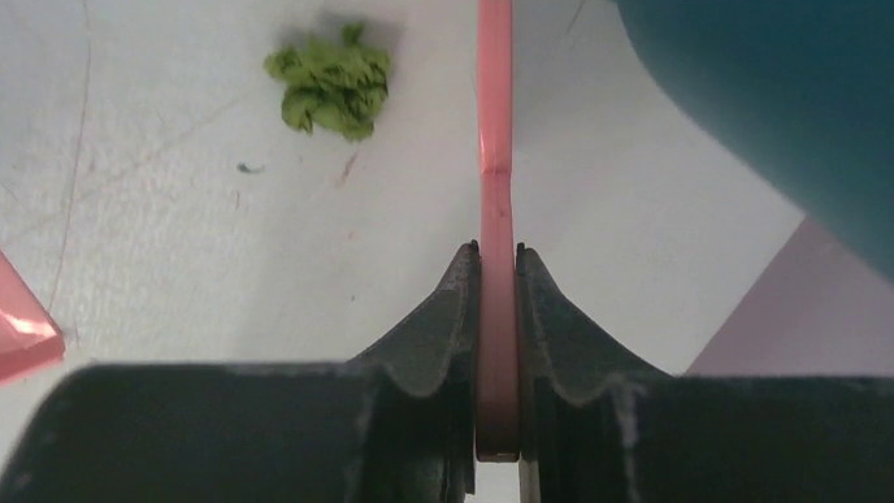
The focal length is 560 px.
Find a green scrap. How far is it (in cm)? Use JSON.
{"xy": [333, 74], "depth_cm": 24.7}
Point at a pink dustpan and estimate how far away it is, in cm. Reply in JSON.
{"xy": [4, 333], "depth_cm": 27.0}
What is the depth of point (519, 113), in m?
0.300
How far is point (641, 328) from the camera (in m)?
0.418
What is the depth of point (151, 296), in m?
0.288
